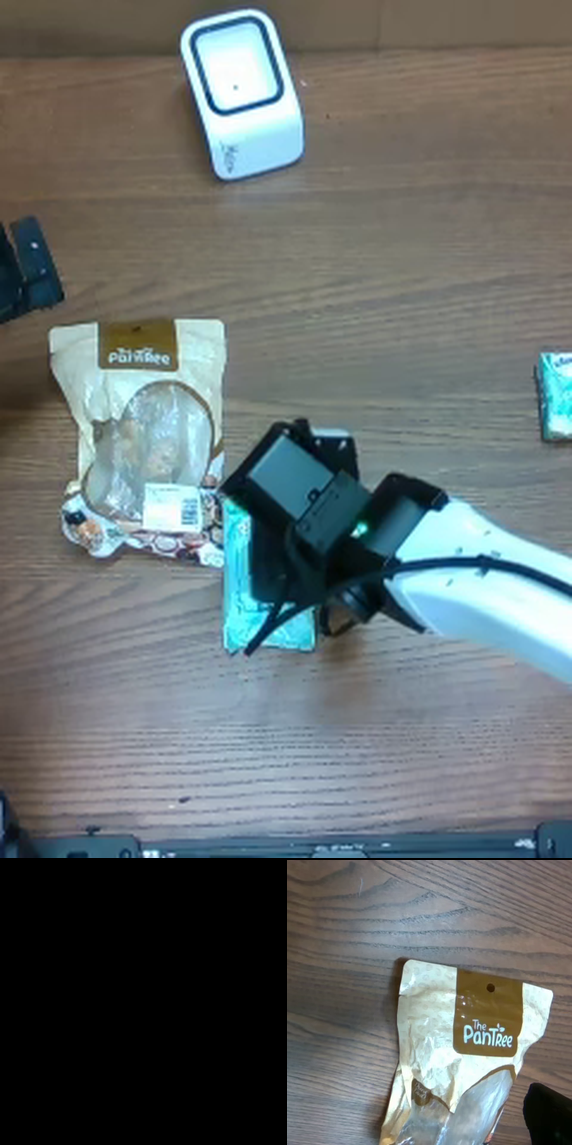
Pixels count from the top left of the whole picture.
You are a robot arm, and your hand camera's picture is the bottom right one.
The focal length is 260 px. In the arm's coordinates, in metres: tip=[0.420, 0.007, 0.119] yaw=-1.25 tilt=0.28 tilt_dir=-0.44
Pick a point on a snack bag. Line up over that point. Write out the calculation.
Snack bag: at (478, 1034)
Where the gripper would land: (369, 1006)
Offset right in the image: about 0.083 m
Offset up in the image: about -0.017 m
Image right, in the arm's axes = (cos(yaw), sin(yaw)) = (cos(-1.25), sin(-1.25)) = (0.315, -0.949)
Image up, in the arm's axes = (-sin(yaw), cos(yaw)) = (0.949, 0.315)
Move = offset right * image right + offset up * image up = 0.083 * (0.315, -0.949) + (-0.017) * (0.949, 0.315) = (0.010, -0.084) m
Goal = tip + move = (0.420, 0.007) + (0.010, -0.084) = (0.430, -0.077) m
Length of the move = sqrt(0.010^2 + (-0.084)^2) = 0.085 m
Lined up already (within 0.02 m)? 0.085 >= 0.02, so no
